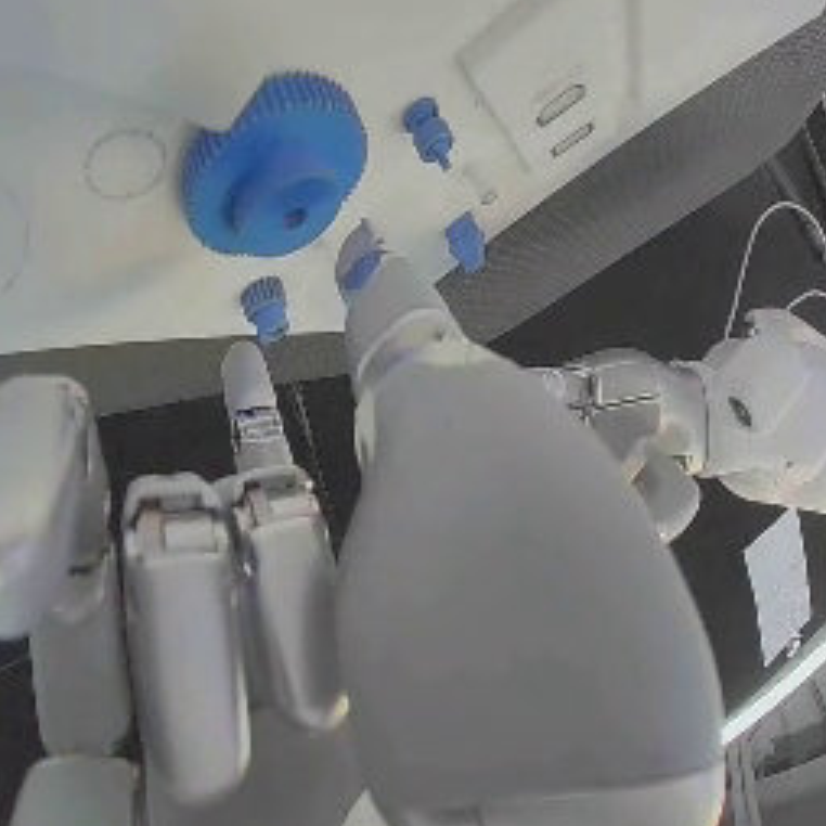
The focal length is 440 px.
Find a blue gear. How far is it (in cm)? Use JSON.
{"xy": [274, 167], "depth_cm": 11.5}
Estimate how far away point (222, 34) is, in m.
0.080
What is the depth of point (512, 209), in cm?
27.1
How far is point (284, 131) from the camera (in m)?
0.112
